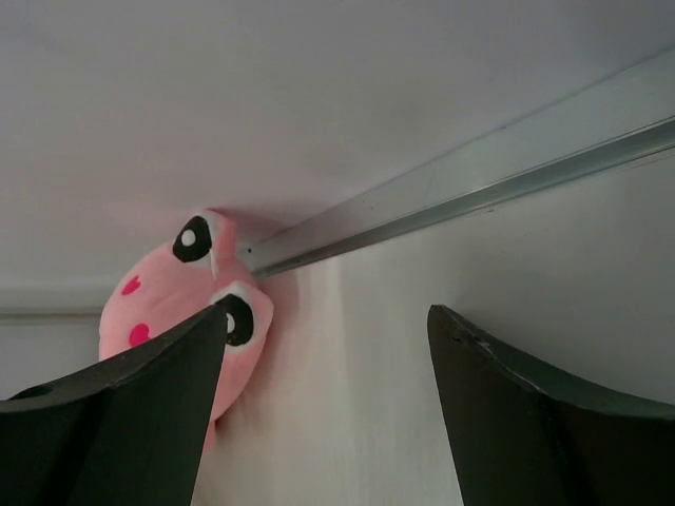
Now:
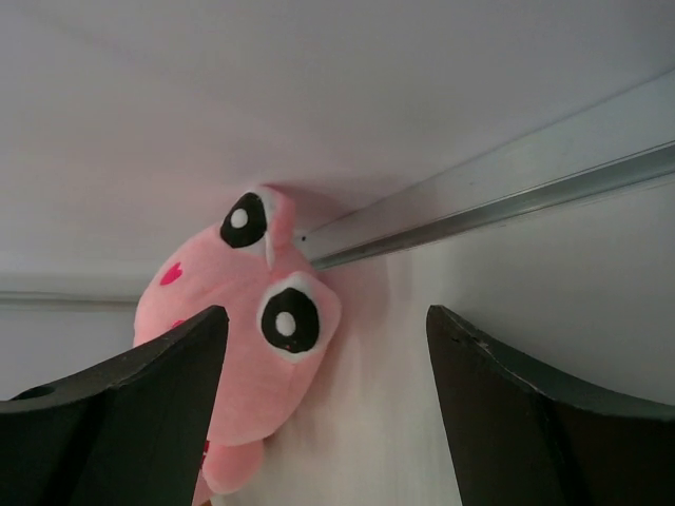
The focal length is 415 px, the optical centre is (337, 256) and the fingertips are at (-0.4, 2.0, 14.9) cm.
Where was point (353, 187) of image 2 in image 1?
[286, 210]
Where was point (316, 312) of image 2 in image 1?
[251, 313]
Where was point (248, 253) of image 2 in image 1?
[196, 266]
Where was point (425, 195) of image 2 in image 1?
[341, 216]
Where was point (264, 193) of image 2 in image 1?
[209, 216]
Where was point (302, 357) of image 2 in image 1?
[241, 350]
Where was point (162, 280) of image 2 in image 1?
[123, 291]
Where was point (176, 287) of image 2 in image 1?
[136, 296]
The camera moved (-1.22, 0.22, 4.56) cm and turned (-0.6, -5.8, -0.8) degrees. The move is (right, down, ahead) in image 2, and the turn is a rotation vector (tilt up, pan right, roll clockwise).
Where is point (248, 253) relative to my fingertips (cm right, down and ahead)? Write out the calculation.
In image 1: (196, 266)
Lens distortion: small
Without the rotation = (196, 266) rotated by (0.6, 5.8, 0.8) degrees = (241, 260)
Shift in x = 241 − 248 = -7 px, too small to triangulate
Depth by eye ≈ 18.8 cm
Right of the camera = (x − centre x) × depth / focal length = (248 − 337) × 18.8 / 415 = -4.0 cm
Down from the camera = (y − centre y) × depth / focal length = (253 − 256) × 18.8 / 415 = -0.1 cm
Offset = (right, down, depth) − fingertips = (-4.0, -0.1, 18.8) − (-0.4, 2.0, 14.9) = (-3.6, -2.1, 3.9) cm
Between the fingers? no
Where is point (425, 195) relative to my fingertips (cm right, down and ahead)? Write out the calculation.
In image 1: (341, 216)
Lens distortion: small
Without the rotation = (341, 216) rotated by (0.6, 5.8, 0.8) degrees = (384, 212)
Shift in x = 384 − 425 = -41 px
Pixels from centre = 384 − 337 = 47 px
Depth = (focal length × move right − pixels from centre × move ahead) / shift = (415 × (-1.22) − 47 × 4.56) / (-41) = (-506.3 − 214.32) / (-41) = -720.62 / (-41) = 17.6 cm
Right of the camera = (x − centre x) × depth / focal length = (425 − 337) × 17.6 / 415 = 3.7 cm
Down from the camera = (y − centre y) × depth / focal length = (195 − 256) × 17.6 / 415 = -2.6 cm
Offset = (right, down, depth) − fingertips = (3.7, -2.6, 17.6) − (-0.4, 2.0, 14.9) = (4.1, -4.6, 2.7) cm
Between the fingers? no
